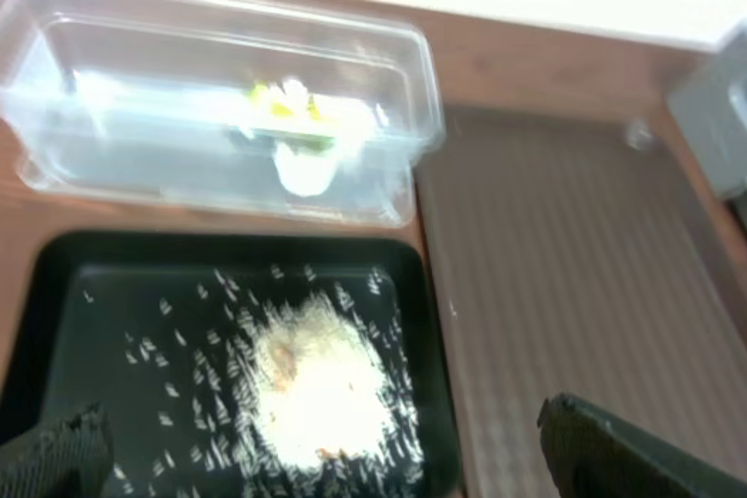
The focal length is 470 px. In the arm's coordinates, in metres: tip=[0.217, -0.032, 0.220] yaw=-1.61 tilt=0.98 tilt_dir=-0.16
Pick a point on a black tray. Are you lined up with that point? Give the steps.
Black tray: at (111, 276)
Going straight down, the gripper lands at: (256, 484)
Error right in the image ≈ -0.117 m
Error up in the image ≈ 0.137 m
Image right, in the arm's axes = (cos(yaw), sin(yaw)) = (cos(-1.61), sin(-1.61)) = (-0.039, -0.999)
Image up, in the arm's axes = (-sin(yaw), cos(yaw)) = (0.999, -0.039)
Move = error right * image right + error up * image up = -0.117 * (-0.039, -0.999) + 0.137 * (0.999, -0.039) = (0.141, 0.112) m
New position = tip + move = (0.217, -0.032) + (0.141, 0.112) = (0.358, 0.080) m
Distance to move = sqrt(0.141^2 + 0.112^2) = 0.180 m
Lined up (within 0.02 m)? 0.180 >= 0.02, so no
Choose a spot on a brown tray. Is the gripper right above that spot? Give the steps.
Brown tray: at (583, 313)
Going straight down, the gripper lands at: (256, 484)
Error right in the image ≈ 0.266 m
Error up in the image ≈ 0.135 m
Image right, in the arm's axes = (cos(yaw), sin(yaw)) = (cos(-1.61), sin(-1.61)) = (-0.039, -0.999)
Image up, in the arm's axes = (-sin(yaw), cos(yaw)) = (0.999, -0.039)
Move = error right * image right + error up * image up = 0.266 * (-0.039, -0.999) + 0.135 * (0.999, -0.039) = (0.124, -0.271) m
New position = tip + move = (0.217, -0.032) + (0.124, -0.271) = (0.341, -0.303) m
Distance to move = sqrt(0.124^2 + (-0.271)^2) = 0.298 m
Lined up (within 0.02 m)? 0.298 >= 0.02, so no
